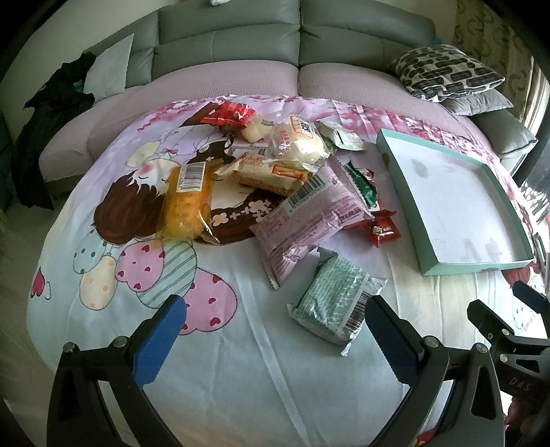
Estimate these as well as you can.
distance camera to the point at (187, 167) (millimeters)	195
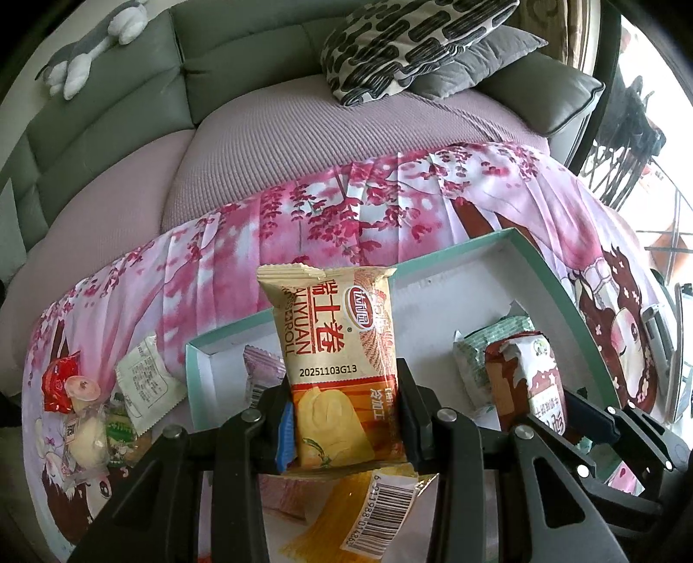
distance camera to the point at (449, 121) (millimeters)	356
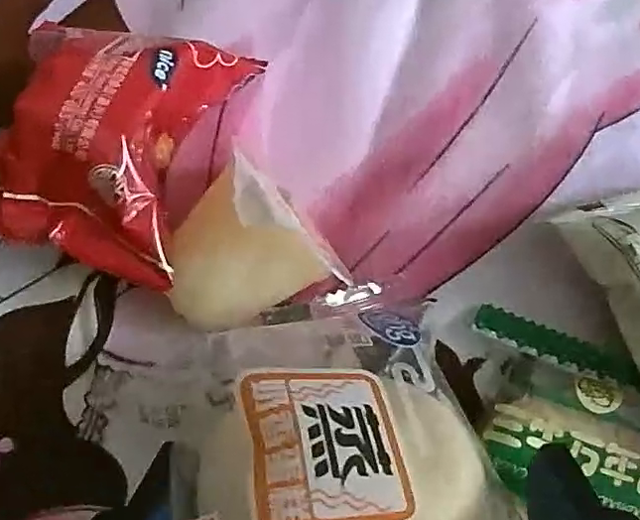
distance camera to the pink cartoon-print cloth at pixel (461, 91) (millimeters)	190
